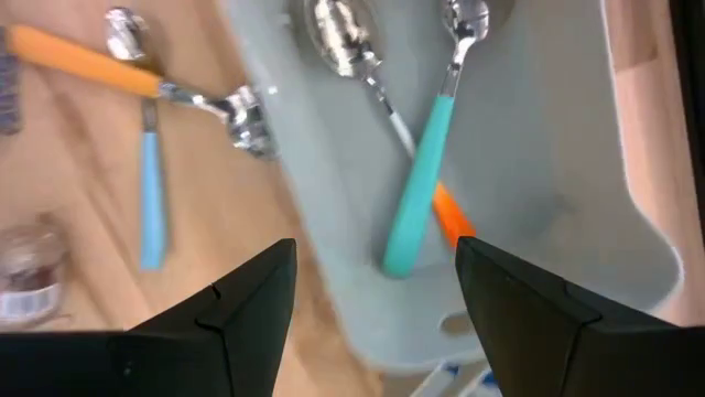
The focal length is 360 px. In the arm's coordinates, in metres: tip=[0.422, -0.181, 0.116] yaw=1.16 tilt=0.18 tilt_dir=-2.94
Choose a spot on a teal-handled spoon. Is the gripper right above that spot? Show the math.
Teal-handled spoon: pixel (429, 165)
Going straight down, the gripper lands at: (388, 188)
Gap right in the picture ≈ 0.023 m
Gap up in the picture ≈ 0.015 m
Picture right, in the arm's axes = (cos(yaw), sin(yaw)) = (cos(1.16), sin(1.16)) = (0.399, 0.917)
Picture up, in the arm's axes = (-sin(yaw), cos(yaw)) = (-0.917, 0.399)
Move = gap right · picture right + gap up · picture up = 0.023 · (0.399, 0.917) + 0.015 · (-0.917, 0.399) = (-0.005, 0.027) m
New position = tip + move = (0.422, -0.181) + (-0.005, 0.027) = (0.417, -0.154) m
Length of the move = √((-0.005)² + 0.027²) = 0.027 m
Lined up (within 0.02 m)? 0.027 ≥ 0.02, so no
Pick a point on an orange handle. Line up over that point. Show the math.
Orange handle: pixel (451, 216)
Going straight down, the gripper lands at: (388, 188)
Gap right in the picture ≈ 0.038 m
Gap up in the picture ≈ -0.015 m
Picture right, in the arm's axes = (cos(yaw), sin(yaw)) = (cos(1.16), sin(1.16)) = (0.399, 0.917)
Picture up, in the arm's axes = (-sin(yaw), cos(yaw)) = (-0.917, 0.399)
Move = gap right · picture right + gap up · picture up = 0.038 · (0.399, 0.917) + (-0.015) · (-0.917, 0.399) = (0.029, 0.029) m
New position = tip + move = (0.422, -0.181) + (0.029, 0.029) = (0.451, -0.152) m
Length of the move = √(0.029² + 0.029²) = 0.041 m
Lined up already (within 0.02 m)? 0.041 ≥ 0.02, so no
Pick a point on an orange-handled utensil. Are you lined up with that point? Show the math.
Orange-handled utensil: pixel (94, 68)
Going straight down, the gripper lands at: (388, 188)
Gap right in the picture ≈ -0.172 m
Gap up in the picture ≈ 0.069 m
Picture right, in the arm's axes = (cos(yaw), sin(yaw)) = (cos(1.16), sin(1.16)) = (0.399, 0.917)
Picture up, in the arm's axes = (-sin(yaw), cos(yaw)) = (-0.917, 0.399)
Move = gap right · picture right + gap up · picture up = -0.172 · (0.399, 0.917) + 0.069 · (-0.917, 0.399) = (-0.132, -0.130) m
New position = tip + move = (0.422, -0.181) + (-0.132, -0.130) = (0.290, -0.311) m
Length of the move = √((-0.132)² + (-0.130)²) = 0.185 m
Lined up (within 0.02 m)? 0.185 ≥ 0.02, so no
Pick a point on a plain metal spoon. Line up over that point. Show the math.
Plain metal spoon: pixel (333, 32)
Going straight down, the gripper lands at: (388, 188)
Gap right in the picture ≈ -0.030 m
Gap up in the picture ≈ 0.084 m
Picture right, in the arm's axes = (cos(yaw), sin(yaw)) = (cos(1.16), sin(1.16)) = (0.399, 0.917)
Picture up, in the arm's axes = (-sin(yaw), cos(yaw)) = (-0.917, 0.399)
Move = gap right · picture right + gap up · picture up = -0.030 · (0.399, 0.917) + 0.084 · (-0.917, 0.399) = (-0.089, 0.006) m
New position = tip + move = (0.422, -0.181) + (-0.089, 0.006) = (0.333, -0.175) m
Length of the move = √((-0.089)² + 0.006²) = 0.089 m
Lined up already (within 0.02 m)? 0.089 ≥ 0.02, so no
